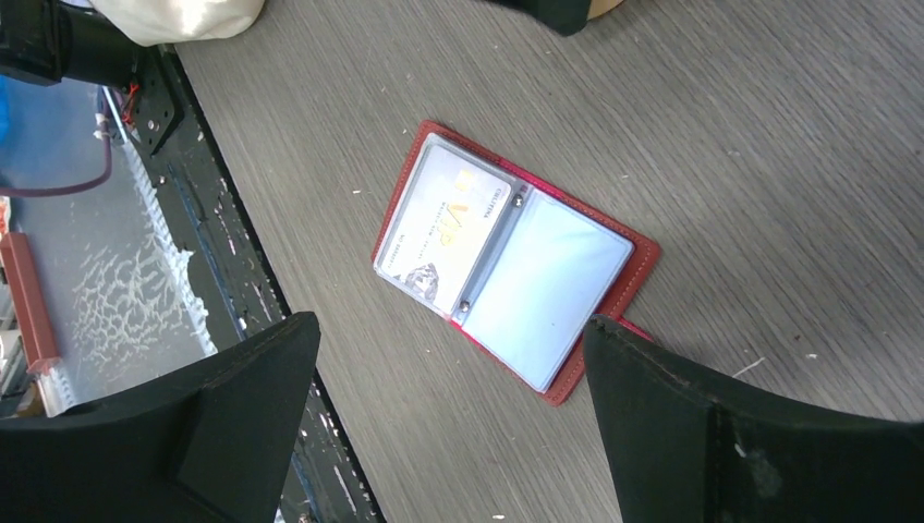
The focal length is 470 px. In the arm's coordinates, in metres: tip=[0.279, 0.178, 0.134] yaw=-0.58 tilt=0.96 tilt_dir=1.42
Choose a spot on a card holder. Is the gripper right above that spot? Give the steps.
Card holder: at (566, 262)
Spot straight below the gripper: (562, 295)
Offset right in the picture ≈ 0.002 m
Offset up in the picture ≈ 0.018 m
Picture right, in the arm's axes = (cos(yaw), sin(yaw)) = (cos(-0.58), sin(-0.58)) = (0.836, -0.548)
Picture up, in the arm's axes = (-sin(yaw), cos(yaw)) = (0.548, 0.836)
Move = offset right × picture right + offset up × picture up = 0.002 × (0.836, -0.548) + 0.018 × (0.548, 0.836) = (0.012, 0.014) m
Target = tip + move = (0.279, 0.178) + (0.012, 0.014) = (0.291, 0.192) m
Distance to move = √(0.012² + 0.014²) = 0.018 m
Lined up (within 0.02 m)? 0.018 < 0.02, so yes
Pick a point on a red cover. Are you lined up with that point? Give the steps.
Red cover: at (646, 253)
Spot straight below the gripper: (562, 295)
Offset right in the picture ≈ 0.041 m
Offset up in the picture ≈ 0.022 m
Picture right, in the arm's axes = (cos(yaw), sin(yaw)) = (cos(-0.58), sin(-0.58)) = (0.836, -0.548)
Picture up, in the arm's axes = (-sin(yaw), cos(yaw)) = (0.548, 0.836)
Move = offset right × picture right + offset up × picture up = 0.041 × (0.836, -0.548) + 0.022 × (0.548, 0.836) = (0.046, -0.004) m
Target = tip + move = (0.279, 0.178) + (0.046, -0.004) = (0.325, 0.174) m
Distance to move = √(0.046² + (-0.004)²) = 0.046 m
Lined up (within 0.02 m)? 0.046 ≥ 0.02, so no
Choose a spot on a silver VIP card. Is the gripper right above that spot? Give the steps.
Silver VIP card: at (457, 195)
Spot straight below the gripper: (562, 295)
Offset right in the picture ≈ -0.060 m
Offset up in the picture ≈ 0.055 m
Picture right, in the arm's axes = (cos(yaw), sin(yaw)) = (cos(-0.58), sin(-0.58)) = (0.836, -0.548)
Picture up, in the arm's axes = (-sin(yaw), cos(yaw)) = (0.548, 0.836)
Move = offset right × picture right + offset up × picture up = -0.060 × (0.836, -0.548) + 0.055 × (0.548, 0.836) = (-0.020, 0.079) m
Target = tip + move = (0.279, 0.178) + (-0.020, 0.079) = (0.259, 0.257) m
Distance to move = √((-0.020)² + 0.079²) = 0.081 m
Lined up (within 0.02 m)? 0.081 ≥ 0.02, so no
